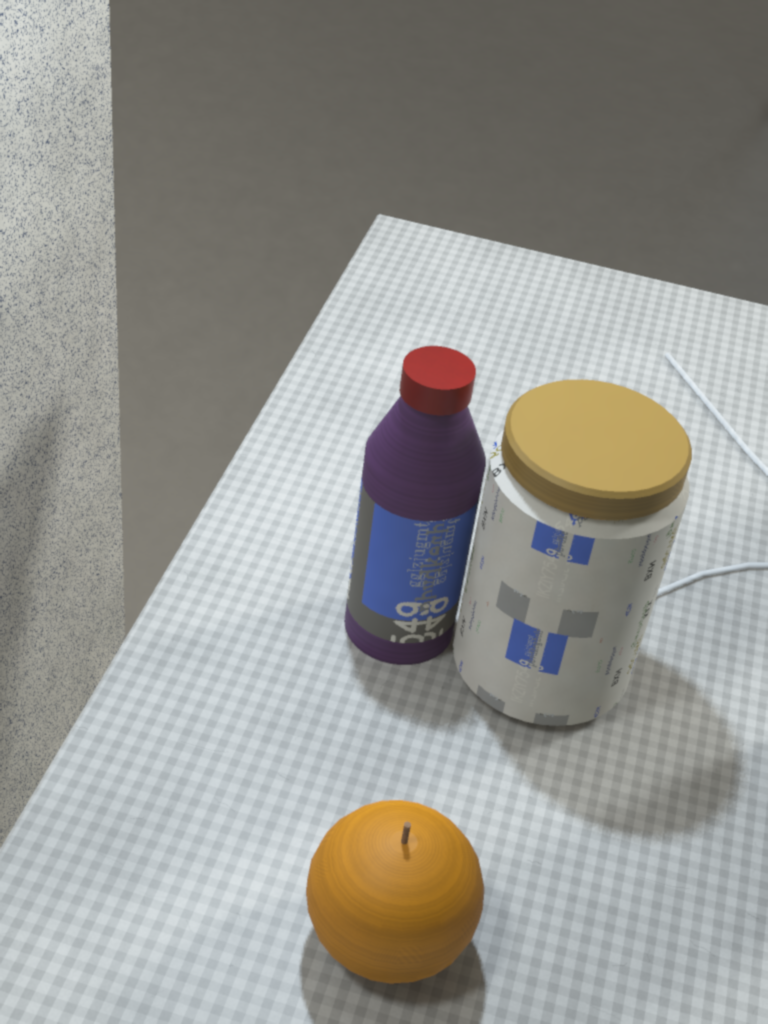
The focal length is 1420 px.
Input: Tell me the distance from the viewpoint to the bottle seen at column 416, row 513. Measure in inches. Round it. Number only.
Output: 23
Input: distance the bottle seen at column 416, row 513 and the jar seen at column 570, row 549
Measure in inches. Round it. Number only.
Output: 3
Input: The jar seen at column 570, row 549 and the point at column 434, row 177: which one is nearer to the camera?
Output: jar seen at column 570, row 549
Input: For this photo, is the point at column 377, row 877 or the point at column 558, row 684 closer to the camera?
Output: point at column 377, row 877
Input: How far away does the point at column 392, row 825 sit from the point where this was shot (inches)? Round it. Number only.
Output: 20
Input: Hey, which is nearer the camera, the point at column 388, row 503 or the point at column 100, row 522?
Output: point at column 388, row 503
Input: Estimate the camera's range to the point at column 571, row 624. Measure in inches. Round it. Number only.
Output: 23
